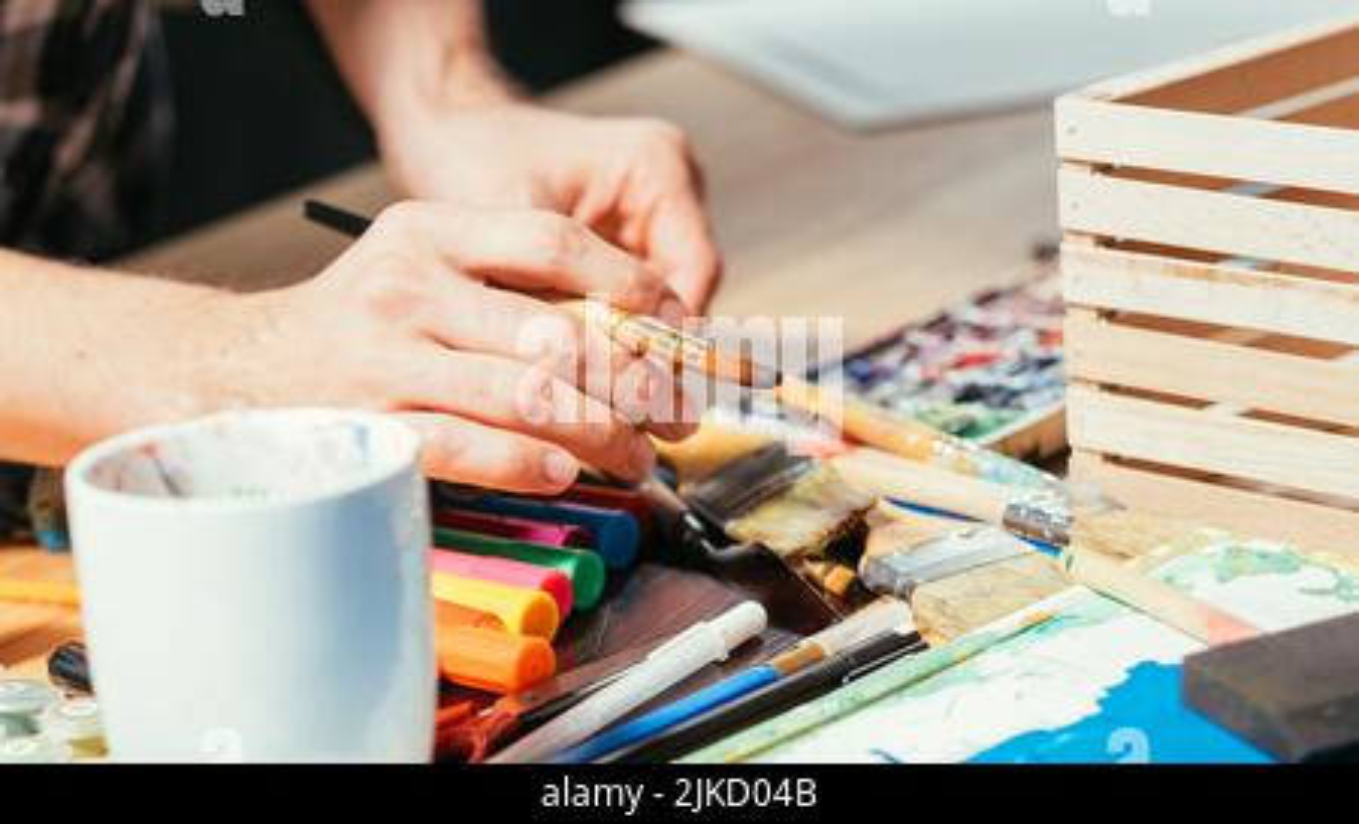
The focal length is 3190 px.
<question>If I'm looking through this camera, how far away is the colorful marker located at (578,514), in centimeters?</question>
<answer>94.0 centimeters</answer>
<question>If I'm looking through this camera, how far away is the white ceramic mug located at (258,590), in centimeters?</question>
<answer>73.8 centimeters</answer>
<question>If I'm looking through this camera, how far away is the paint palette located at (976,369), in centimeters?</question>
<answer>105.6 centimeters</answer>
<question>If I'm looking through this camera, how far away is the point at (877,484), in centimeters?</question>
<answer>96.0 centimeters</answer>
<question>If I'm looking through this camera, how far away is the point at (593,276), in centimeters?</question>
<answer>93.4 centimeters</answer>
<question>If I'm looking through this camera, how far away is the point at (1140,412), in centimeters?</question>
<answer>91.9 centimeters</answer>
